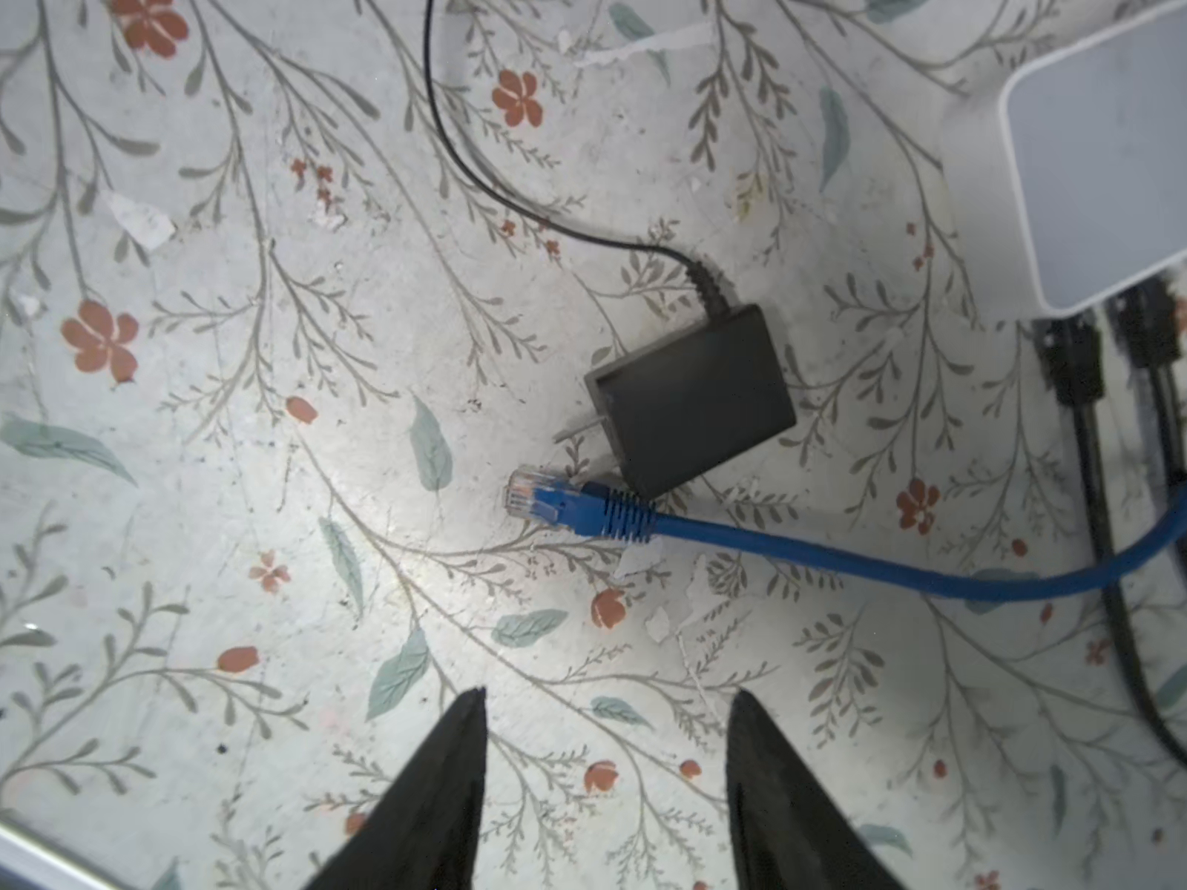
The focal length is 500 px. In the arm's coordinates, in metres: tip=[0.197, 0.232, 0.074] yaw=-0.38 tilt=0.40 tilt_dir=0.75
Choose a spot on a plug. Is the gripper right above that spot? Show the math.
Plug: at (536, 499)
Spot straight below the gripper: (566, 580)
Gap right in the image ≈ -0.009 m
Gap up in the image ≈ 0.028 m
Image right, in the arm's axes = (cos(yaw), sin(yaw)) = (cos(-0.38), sin(-0.38)) = (0.929, -0.371)
Image up, in the arm's axes = (-sin(yaw), cos(yaw)) = (0.371, 0.929)
Move = gap right × image right + gap up × image up = -0.009 × (0.929, -0.371) + 0.028 × (0.371, 0.929) = (0.002, 0.029) m
Goal = tip + move = (0.197, 0.232) + (0.002, 0.029) = (0.199, 0.261) m
Distance to move = √(0.002² + 0.029²) = 0.029 m
Lined up (within 0.02 m)? 0.029 ≥ 0.02, so no
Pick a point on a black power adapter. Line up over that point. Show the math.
Black power adapter: at (692, 401)
Spot straight below the gripper: (566, 580)
Gap right in the image ≈ 0.031 m
Gap up in the image ≈ 0.054 m
Image right, in the arm's axes = (cos(yaw), sin(yaw)) = (cos(-0.38), sin(-0.38)) = (0.929, -0.371)
Image up, in the arm's axes = (-sin(yaw), cos(yaw)) = (0.371, 0.929)
Move = gap right × image right + gap up × image up = 0.031 × (0.929, -0.371) + 0.054 × (0.371, 0.929) = (0.049, 0.039) m
Goal = tip + move = (0.197, 0.232) + (0.049, 0.039) = (0.246, 0.271) m
Distance to move = √(0.049² + 0.039²) = 0.063 m
Lined up already (within 0.02 m)? 0.063 ≥ 0.02, so no
